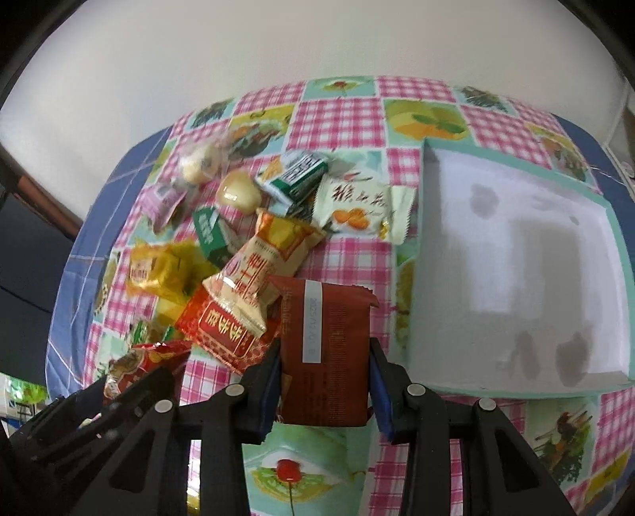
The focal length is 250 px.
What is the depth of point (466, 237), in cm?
18.6
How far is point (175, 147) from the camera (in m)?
0.353
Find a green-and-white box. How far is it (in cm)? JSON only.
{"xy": [298, 179], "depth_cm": 21.7}
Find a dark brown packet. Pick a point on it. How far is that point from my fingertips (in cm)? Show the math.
Where the fingertips would meet: pixel (323, 347), depth ~ 12.9 cm
Dark brown packet: pixel (324, 349), depth ~ 10.2 cm
Ahead = object depth - fingertip depth = 10.2 - 12.9 = -2.7 cm
Right of the fingertips ~ 0.0 cm
Down from the fingertips ~ -0.6 cm
Total distance = sqrt(ahead**2 + right**2 + down**2) = sqrt((-2.7)**2 + 0.0**2 + (-0.6)**2) = 2.8 cm
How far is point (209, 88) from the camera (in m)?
0.347
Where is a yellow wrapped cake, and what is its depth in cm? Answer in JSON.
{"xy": [159, 270], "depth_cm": 19.4}
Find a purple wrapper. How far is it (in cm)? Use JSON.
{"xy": [165, 201], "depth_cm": 24.5}
